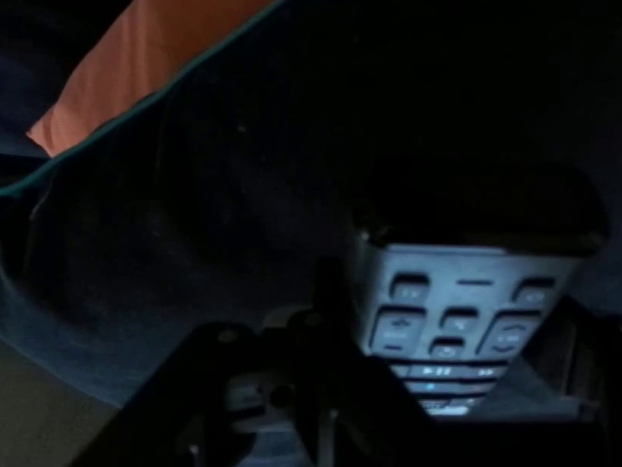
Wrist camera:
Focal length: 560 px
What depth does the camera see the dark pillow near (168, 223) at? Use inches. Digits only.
8.3
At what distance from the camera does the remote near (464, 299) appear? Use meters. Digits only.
0.122
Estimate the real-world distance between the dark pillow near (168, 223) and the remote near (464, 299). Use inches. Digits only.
4.9
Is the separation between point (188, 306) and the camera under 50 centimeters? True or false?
true
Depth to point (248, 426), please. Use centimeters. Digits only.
11.8
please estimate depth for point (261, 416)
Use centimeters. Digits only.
11.9
